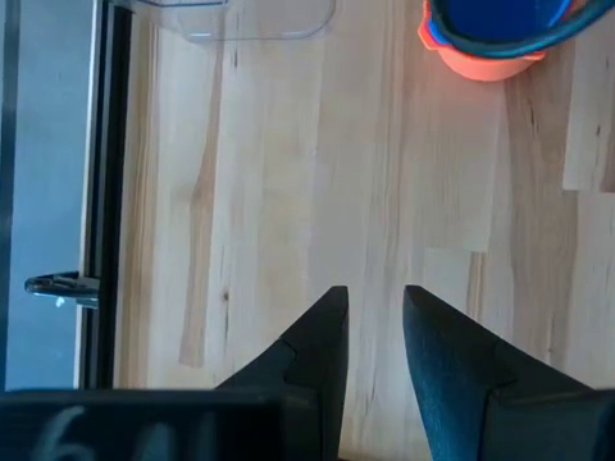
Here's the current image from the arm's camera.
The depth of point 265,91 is 34 cm.
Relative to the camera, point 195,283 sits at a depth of 37 cm.
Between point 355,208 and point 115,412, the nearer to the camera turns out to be point 115,412.
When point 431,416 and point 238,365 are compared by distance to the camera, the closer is point 431,416.
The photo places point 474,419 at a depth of 6 cm.
